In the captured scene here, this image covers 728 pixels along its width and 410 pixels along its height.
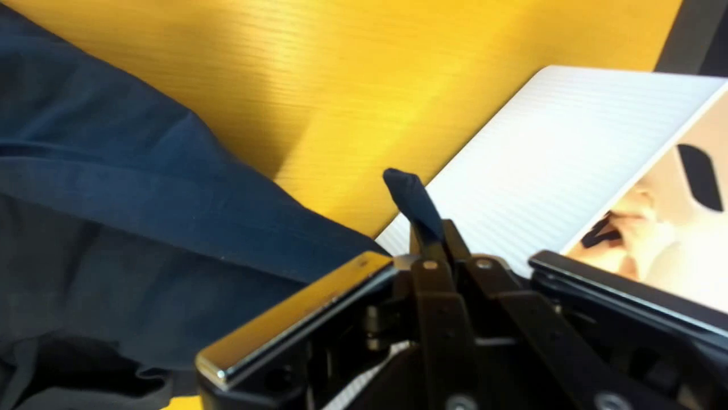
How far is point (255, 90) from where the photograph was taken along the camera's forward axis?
0.31 metres

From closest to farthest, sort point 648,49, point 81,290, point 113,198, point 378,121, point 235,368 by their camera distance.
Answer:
point 235,368 < point 113,198 < point 81,290 < point 378,121 < point 648,49

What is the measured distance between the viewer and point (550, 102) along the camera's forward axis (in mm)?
345

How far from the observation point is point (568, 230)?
10.14 inches

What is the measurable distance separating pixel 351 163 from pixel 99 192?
0.19 metres

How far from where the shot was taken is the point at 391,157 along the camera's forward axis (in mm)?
373

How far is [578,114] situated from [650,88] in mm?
47

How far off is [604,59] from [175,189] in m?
0.42

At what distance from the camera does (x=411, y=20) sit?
1.091 ft

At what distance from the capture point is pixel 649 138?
25.9cm

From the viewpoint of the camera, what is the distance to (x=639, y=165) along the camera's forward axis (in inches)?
9.91

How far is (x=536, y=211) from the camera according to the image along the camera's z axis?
0.935ft

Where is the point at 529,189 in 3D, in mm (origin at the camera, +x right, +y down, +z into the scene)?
(120, -12, 302)

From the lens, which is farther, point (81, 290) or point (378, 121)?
point (378, 121)

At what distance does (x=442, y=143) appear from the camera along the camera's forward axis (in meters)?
0.39

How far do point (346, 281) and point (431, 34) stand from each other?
284 mm

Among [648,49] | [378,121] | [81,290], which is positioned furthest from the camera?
[648,49]

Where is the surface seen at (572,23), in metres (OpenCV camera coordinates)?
(0.195, -0.170, 0.390)

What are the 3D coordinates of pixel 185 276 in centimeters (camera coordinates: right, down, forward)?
(-13.2, 5.2, 30.8)

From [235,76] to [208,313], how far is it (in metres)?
0.18

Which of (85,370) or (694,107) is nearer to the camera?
(694,107)

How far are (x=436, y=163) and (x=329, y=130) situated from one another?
0.11m

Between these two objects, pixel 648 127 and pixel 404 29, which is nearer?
pixel 648 127
